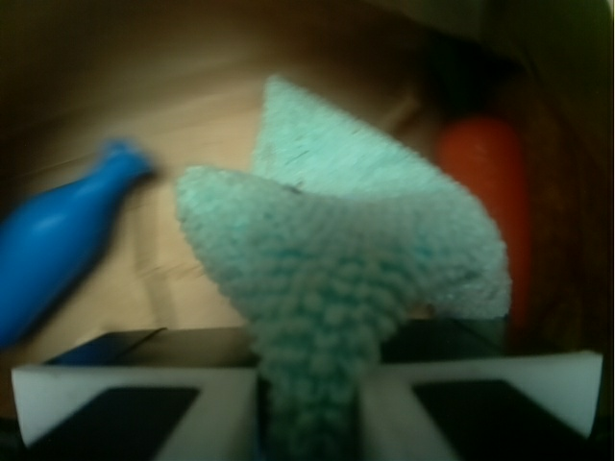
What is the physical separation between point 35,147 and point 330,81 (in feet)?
0.45

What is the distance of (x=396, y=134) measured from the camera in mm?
138

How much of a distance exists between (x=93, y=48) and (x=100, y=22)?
13mm

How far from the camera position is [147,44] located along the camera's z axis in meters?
0.14

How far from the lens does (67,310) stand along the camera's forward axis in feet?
0.45

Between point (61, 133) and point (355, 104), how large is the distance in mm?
133

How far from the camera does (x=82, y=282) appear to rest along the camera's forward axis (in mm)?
138

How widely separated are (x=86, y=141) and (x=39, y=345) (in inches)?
3.79

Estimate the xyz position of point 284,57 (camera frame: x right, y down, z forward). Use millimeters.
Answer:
(-3, -79, 137)

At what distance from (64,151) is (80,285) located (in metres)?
0.06

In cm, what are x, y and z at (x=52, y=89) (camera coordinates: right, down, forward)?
(-11.1, -6.7, 13.7)

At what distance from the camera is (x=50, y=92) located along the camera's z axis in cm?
13.7

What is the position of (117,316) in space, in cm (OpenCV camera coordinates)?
(-7.7, 3.6, 13.7)

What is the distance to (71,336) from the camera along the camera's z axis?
0.450ft

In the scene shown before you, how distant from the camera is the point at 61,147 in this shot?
0.14 metres

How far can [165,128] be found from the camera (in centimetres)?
13.8

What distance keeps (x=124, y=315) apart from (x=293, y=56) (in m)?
0.14

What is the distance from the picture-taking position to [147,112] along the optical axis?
0.450ft
